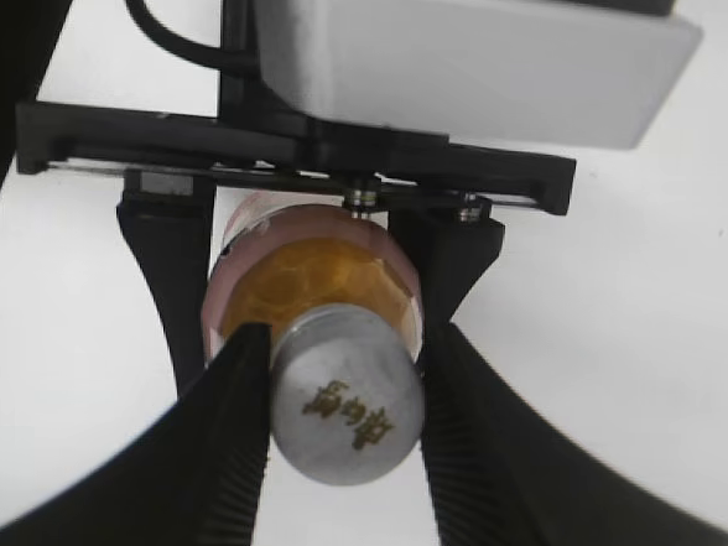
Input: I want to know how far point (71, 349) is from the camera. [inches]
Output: Approx. 12.2 in.
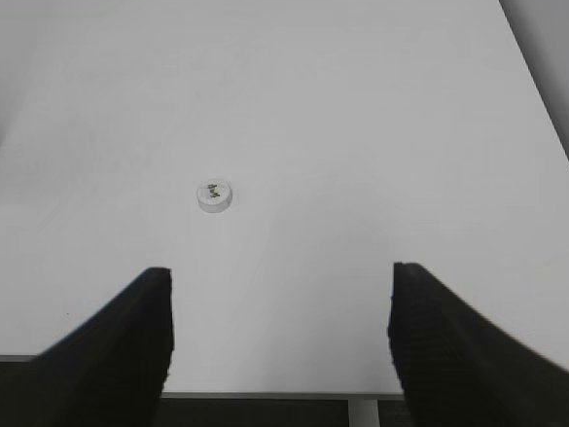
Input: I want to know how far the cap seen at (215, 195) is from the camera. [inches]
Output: Approx. 16.2 in.
